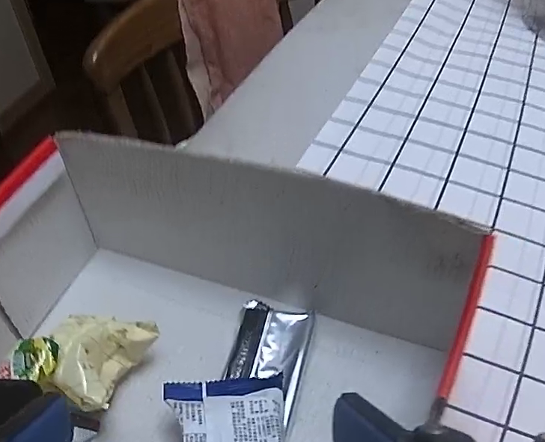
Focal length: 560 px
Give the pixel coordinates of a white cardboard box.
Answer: column 253, row 220
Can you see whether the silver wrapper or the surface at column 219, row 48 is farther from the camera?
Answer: the surface at column 219, row 48
